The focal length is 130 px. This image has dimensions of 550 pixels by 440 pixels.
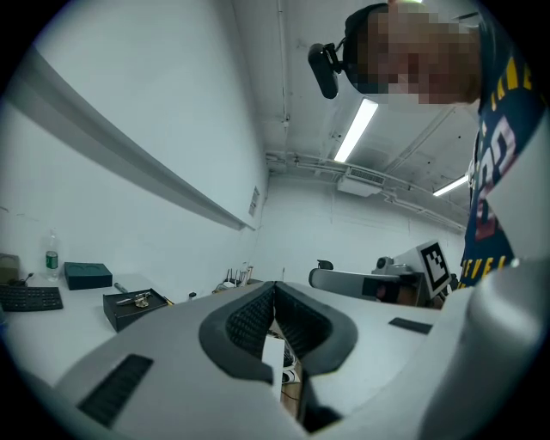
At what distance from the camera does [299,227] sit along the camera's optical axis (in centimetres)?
302.6

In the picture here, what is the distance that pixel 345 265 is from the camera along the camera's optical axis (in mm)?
2710

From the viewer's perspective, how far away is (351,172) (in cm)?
236.8

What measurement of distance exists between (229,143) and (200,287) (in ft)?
5.70

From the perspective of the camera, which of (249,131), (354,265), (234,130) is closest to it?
(234,130)

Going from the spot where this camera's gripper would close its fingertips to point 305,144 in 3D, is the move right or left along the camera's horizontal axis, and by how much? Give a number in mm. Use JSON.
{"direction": "right", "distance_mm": 622}

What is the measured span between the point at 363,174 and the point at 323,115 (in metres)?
1.48

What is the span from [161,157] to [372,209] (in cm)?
405.3

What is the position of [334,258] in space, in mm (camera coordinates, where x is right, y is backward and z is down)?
(1408, -2778, 941)

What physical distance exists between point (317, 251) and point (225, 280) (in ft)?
6.71

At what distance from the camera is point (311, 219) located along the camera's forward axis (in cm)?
304.3

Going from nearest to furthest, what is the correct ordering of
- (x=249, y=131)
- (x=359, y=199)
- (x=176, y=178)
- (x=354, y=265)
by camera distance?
(x=176, y=178), (x=249, y=131), (x=354, y=265), (x=359, y=199)

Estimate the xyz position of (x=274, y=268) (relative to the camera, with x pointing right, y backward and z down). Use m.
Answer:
(0.007, -2.838, 1.160)

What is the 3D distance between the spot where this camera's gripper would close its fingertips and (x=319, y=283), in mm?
60

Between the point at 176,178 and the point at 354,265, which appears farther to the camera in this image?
the point at 354,265

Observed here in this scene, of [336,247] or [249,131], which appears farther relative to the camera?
[336,247]

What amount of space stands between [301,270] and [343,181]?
221.3cm

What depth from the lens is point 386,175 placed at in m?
2.02

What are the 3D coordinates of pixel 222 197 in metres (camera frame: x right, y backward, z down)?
(-0.570, -1.349, -0.228)

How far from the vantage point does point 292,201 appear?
10.466ft

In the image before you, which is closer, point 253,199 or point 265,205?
point 253,199

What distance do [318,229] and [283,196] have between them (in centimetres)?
120.3

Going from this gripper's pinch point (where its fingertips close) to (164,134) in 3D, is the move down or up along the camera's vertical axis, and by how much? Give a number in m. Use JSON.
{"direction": "up", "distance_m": 0.538}

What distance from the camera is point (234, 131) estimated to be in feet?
4.14

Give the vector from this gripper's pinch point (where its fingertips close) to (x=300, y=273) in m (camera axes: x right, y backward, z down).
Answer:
(0.584, -2.658, 1.216)

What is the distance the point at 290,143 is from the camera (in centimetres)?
239.8

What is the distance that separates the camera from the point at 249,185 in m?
2.11
